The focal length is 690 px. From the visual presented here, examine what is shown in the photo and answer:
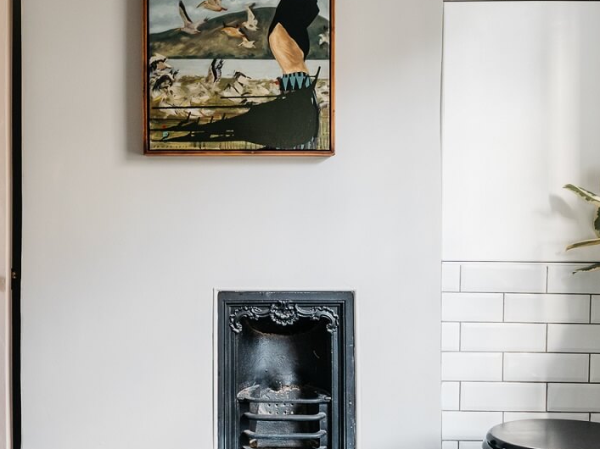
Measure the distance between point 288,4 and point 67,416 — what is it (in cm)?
159

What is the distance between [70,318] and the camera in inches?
92.4

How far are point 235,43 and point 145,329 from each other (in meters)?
1.02

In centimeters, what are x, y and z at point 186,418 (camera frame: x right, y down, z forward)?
(-39, 67, 238)

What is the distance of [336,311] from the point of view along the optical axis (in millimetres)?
2420

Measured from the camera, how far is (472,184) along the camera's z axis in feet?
8.13

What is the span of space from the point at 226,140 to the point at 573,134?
1216 millimetres

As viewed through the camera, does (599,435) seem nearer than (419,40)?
Yes

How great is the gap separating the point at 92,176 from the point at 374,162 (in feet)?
3.19

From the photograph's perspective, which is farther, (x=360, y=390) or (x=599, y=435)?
(x=360, y=390)

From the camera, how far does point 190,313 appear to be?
2.37 m

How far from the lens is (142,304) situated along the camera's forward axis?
2.36m

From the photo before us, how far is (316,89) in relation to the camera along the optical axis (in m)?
2.32

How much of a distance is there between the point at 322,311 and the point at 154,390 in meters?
0.64

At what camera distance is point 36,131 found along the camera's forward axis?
91.0 inches

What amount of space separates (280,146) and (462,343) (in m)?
0.95

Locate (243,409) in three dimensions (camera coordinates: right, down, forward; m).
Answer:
(-0.20, 0.66, 2.49)

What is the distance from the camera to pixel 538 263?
2492 millimetres

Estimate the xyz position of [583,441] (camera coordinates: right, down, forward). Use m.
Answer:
(0.77, 0.59, 1.96)

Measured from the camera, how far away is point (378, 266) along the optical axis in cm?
243
